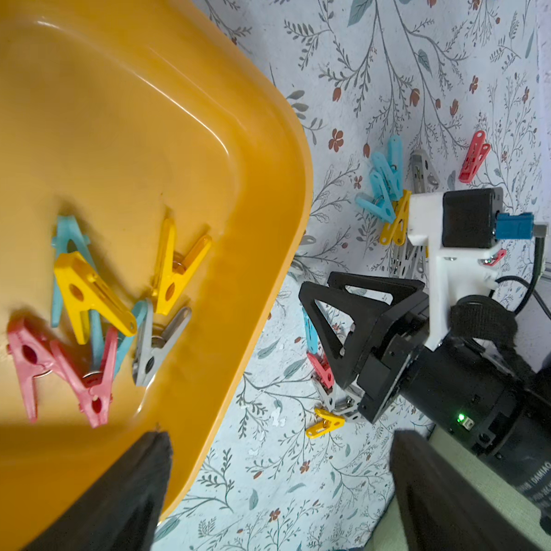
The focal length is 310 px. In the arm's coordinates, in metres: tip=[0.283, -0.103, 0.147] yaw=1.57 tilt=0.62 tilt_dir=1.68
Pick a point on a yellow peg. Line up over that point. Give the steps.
Yellow peg: pixel (87, 293)
Spot straight below the gripper: (167, 290)
Error right in the picture ≈ -0.040 m
Error up in the picture ≈ 0.016 m
Picture right, in the arm's axes = (cos(yaw), sin(yaw)) = (cos(1.57), sin(1.57)) = (0.001, 1.000)
Picture up, in the arm's axes = (-sin(yaw), cos(yaw)) = (-1.000, 0.001)
Move = error right × picture right + error up × picture up = -0.040 × (0.001, 1.000) + 0.016 × (-1.000, 0.001) = (-0.016, -0.040) m
New position = tip + move = (0.283, -0.103) + (-0.016, -0.040) = (0.267, -0.143) m
Distance to move = √((-0.016)² + (-0.040)²) = 0.043 m
Lined up to begin with (within 0.02 m)? 0.043 ≥ 0.02, so no
